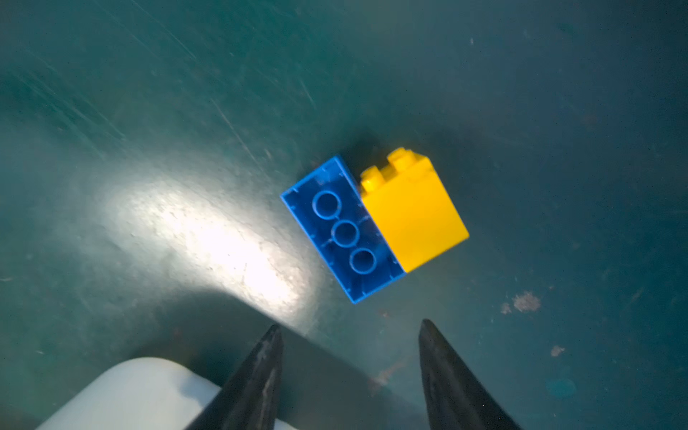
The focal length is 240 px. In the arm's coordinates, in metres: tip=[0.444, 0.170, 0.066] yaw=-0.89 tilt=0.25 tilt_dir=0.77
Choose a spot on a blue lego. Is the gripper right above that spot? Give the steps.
Blue lego: at (342, 228)
Where the gripper would land: (344, 296)
Gap right in the picture ≈ -0.001 m
Gap up in the picture ≈ 0.032 m
Picture right, in the arm's axes = (cos(yaw), sin(yaw)) = (cos(-0.89), sin(-0.89)) = (0.629, -0.777)
Picture up, in the arm's axes = (-sin(yaw), cos(yaw)) = (0.777, 0.629)
Move = gap right * picture right + gap up * picture up = -0.001 * (0.629, -0.777) + 0.032 * (0.777, 0.629) = (0.024, 0.021) m
Target = tip + move = (0.444, 0.170) + (0.024, 0.021) = (0.468, 0.191) m
Distance to move = sqrt(0.024^2 + 0.021^2) = 0.032 m
Lined up (within 0.02 m)? 0.032 >= 0.02, so no
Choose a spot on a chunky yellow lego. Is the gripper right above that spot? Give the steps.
Chunky yellow lego: at (413, 215)
Where the gripper would land: (344, 296)
Gap right in the picture ≈ 0.030 m
Gap up in the picture ≈ 0.042 m
Picture right, in the arm's axes = (cos(yaw), sin(yaw)) = (cos(-0.89), sin(-0.89)) = (0.629, -0.777)
Picture up, in the arm's axes = (-sin(yaw), cos(yaw)) = (0.777, 0.629)
Move = gap right * picture right + gap up * picture up = 0.030 * (0.629, -0.777) + 0.042 * (0.777, 0.629) = (0.052, 0.003) m
Target = tip + move = (0.444, 0.170) + (0.052, 0.003) = (0.496, 0.173) m
Distance to move = sqrt(0.052^2 + 0.003^2) = 0.052 m
Lined up (within 0.02 m)? 0.052 >= 0.02, so no
